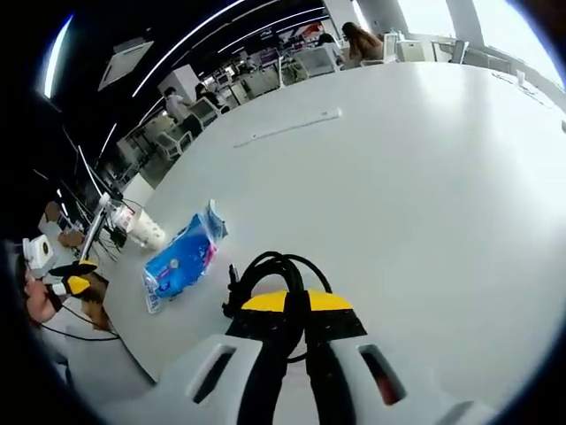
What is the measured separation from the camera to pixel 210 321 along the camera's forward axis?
178 mm

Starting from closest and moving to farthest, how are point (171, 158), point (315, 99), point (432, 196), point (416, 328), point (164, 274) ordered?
point (416, 328), point (432, 196), point (164, 274), point (315, 99), point (171, 158)

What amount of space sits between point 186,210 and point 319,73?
2.363 meters

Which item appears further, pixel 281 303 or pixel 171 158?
pixel 171 158

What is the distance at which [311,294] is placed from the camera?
0.314ft

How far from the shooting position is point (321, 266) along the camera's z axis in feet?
0.584

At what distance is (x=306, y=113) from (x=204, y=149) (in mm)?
411

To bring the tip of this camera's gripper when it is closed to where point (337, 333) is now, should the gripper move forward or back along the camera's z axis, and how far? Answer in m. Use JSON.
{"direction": "back", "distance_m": 0.068}

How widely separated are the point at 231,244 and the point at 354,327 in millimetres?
215

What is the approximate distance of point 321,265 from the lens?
180 millimetres

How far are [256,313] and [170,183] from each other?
2.172 ft

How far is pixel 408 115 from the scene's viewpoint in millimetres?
286

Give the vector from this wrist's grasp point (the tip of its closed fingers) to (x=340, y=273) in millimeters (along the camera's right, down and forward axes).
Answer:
(36, 7, 38)

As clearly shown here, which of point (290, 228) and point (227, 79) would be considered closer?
point (290, 228)

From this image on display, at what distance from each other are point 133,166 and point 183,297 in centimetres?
519.2

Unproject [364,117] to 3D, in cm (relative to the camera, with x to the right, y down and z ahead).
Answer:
(15.2, -18.6, 33.5)

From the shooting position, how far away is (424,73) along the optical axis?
42.5 cm

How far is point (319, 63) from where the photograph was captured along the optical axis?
5.992 ft

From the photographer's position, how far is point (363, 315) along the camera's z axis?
0.431 ft

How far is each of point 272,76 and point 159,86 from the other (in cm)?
325.5

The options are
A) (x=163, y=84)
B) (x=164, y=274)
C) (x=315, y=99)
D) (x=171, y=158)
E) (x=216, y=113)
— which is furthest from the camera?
(x=163, y=84)

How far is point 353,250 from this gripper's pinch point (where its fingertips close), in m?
0.071

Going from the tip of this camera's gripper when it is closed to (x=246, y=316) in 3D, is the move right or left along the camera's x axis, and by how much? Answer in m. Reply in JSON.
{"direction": "left", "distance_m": 0.031}

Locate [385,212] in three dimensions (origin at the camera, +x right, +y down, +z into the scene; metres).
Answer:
(0.103, 0.005, 0.187)

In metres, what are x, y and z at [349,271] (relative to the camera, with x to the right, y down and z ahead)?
(0.055, 0.060, 0.163)

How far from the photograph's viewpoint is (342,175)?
0.818 ft

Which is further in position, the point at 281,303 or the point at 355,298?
the point at 355,298
